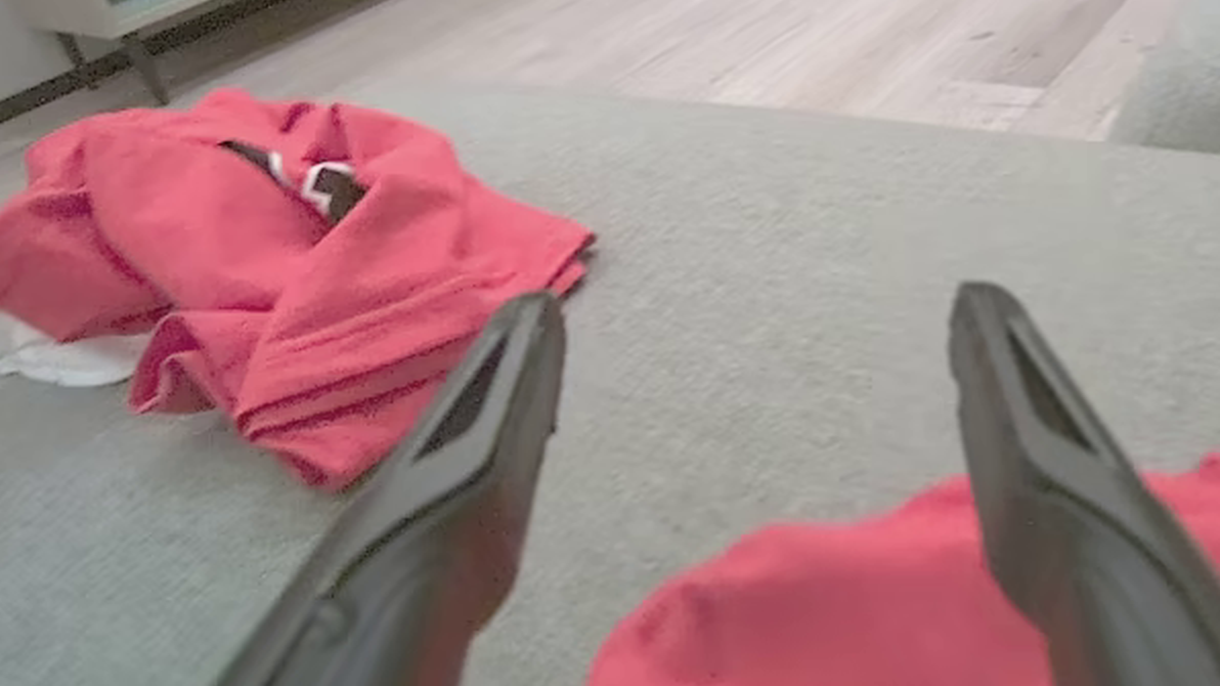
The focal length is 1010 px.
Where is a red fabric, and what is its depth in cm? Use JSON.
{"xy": [318, 314], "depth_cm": 27.1}
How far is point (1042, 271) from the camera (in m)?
0.288
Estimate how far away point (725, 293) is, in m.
0.304
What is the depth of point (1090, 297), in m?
0.271
